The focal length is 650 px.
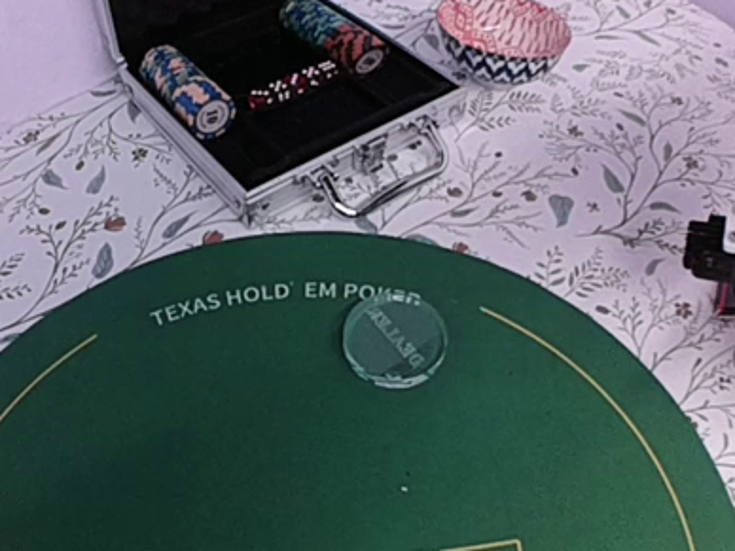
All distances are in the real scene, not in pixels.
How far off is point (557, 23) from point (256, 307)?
1.192ft

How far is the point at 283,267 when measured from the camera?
0.406 metres

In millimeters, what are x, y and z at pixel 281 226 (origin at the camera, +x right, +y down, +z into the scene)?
(-58, -33, 431)

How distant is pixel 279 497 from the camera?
314 mm

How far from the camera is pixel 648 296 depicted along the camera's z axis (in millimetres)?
410

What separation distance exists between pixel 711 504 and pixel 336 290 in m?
0.260

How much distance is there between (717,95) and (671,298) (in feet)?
0.949

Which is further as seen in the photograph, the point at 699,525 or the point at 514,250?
the point at 514,250

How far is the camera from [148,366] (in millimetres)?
356

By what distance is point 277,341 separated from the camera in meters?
0.372

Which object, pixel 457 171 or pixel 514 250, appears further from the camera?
pixel 457 171

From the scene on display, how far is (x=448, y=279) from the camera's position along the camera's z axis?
407 millimetres

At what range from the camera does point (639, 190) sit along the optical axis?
1.552 ft

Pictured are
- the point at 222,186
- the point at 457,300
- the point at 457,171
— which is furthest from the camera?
the point at 457,171

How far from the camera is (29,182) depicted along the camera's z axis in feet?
1.479

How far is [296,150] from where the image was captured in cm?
42.1

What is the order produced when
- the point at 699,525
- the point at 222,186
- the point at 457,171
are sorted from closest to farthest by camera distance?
the point at 699,525, the point at 222,186, the point at 457,171

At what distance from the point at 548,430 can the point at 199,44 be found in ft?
1.348

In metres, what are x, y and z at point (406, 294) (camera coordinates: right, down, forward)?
(0.024, 0.012, 0.397)

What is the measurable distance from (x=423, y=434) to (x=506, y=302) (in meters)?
0.106

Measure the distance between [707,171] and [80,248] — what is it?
49.8cm

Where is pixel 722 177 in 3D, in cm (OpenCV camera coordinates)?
(30.4, -8.3, 49.3)

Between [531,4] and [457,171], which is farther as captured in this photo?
[531,4]
